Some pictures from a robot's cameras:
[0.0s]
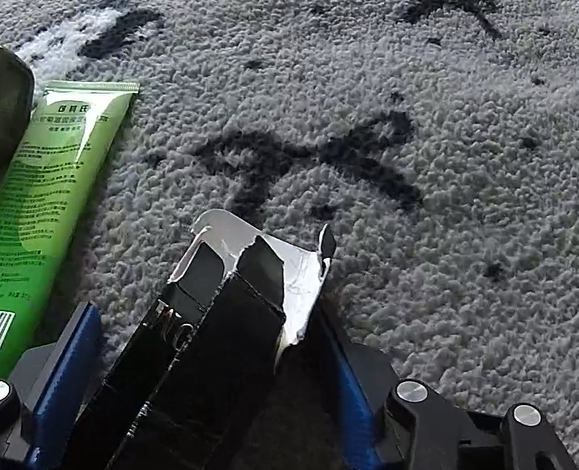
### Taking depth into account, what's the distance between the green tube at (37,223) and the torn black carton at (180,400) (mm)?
83 mm

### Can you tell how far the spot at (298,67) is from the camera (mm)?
Roughly 175 mm.

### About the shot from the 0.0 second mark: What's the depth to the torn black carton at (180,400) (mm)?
Close to 76 mm.

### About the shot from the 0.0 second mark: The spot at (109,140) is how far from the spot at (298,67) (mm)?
Best guess: 87 mm.

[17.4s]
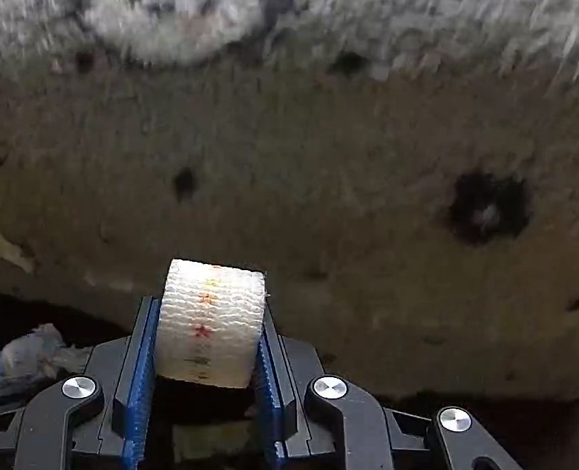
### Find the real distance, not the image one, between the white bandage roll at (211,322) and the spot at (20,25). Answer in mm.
About 169 mm.

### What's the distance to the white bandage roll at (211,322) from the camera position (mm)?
It's about 101 mm away.

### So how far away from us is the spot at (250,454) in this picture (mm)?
Looks like 444 mm.

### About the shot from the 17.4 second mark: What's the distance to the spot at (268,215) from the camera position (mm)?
It's roughly 141 mm from the lens.

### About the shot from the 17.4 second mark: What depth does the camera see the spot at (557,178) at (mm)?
Roughly 109 mm from the viewpoint.

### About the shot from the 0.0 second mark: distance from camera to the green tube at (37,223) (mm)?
The depth is 119 mm.

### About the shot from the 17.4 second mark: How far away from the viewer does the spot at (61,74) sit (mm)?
Close to 140 mm.

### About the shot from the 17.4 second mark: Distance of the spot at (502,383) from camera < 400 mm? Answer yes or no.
Yes.

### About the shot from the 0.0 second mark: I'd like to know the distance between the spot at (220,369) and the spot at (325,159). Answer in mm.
Estimated: 89 mm.

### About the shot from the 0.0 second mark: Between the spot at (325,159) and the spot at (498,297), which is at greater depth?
The spot at (325,159), it's more distant.

